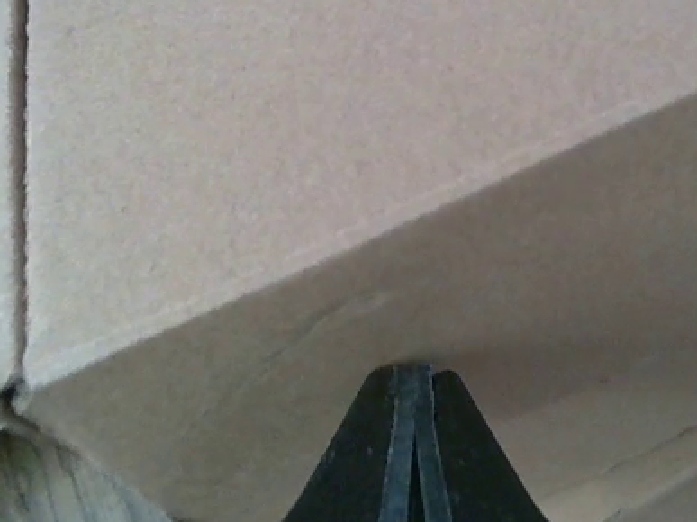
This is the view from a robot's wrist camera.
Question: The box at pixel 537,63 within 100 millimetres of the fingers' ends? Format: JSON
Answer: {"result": true}

